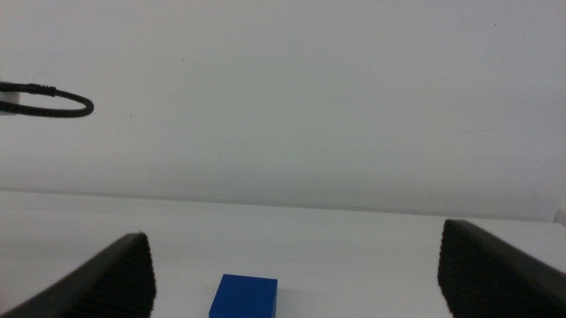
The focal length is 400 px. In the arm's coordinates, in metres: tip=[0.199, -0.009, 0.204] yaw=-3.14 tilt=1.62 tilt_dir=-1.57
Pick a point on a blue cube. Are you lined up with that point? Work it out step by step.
Blue cube: at (246, 294)
Going straight down, the gripper lands: below the image
Offset right in the image ≈ -0.027 m
Offset up in the image ≈ 0.215 m
Image right, in the arm's axes = (cos(yaw), sin(yaw)) = (cos(-3.14), sin(-3.14)) = (-1.000, -0.002)
Image up, in the arm's axes = (-sin(yaw), cos(yaw)) = (0.002, -1.000)
Move = offset right · image right + offset up · image up = -0.027 · (-1.000, -0.002) + 0.215 · (0.002, -1.000) = (0.027, -0.215) m
Goal = tip + move = (0.199, -0.009) + (0.027, -0.215) = (0.226, -0.224) m
Length of the move = √(0.027² + (-0.215)²) = 0.217 m
Lined up (within 0.02 m)? 0.217 ≥ 0.02, so no
